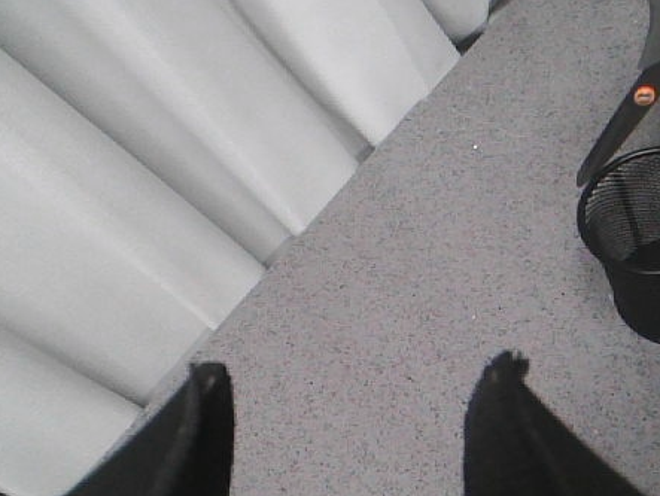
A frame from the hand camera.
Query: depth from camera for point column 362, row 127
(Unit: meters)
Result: 0.678 meters
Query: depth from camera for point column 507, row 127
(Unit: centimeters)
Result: 62.9 centimeters
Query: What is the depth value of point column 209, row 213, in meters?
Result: 0.620 meters
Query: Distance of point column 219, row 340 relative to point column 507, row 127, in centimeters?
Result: 31.0 centimeters
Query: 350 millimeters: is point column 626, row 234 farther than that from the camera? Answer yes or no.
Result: yes
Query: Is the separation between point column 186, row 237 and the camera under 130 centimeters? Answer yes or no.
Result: yes
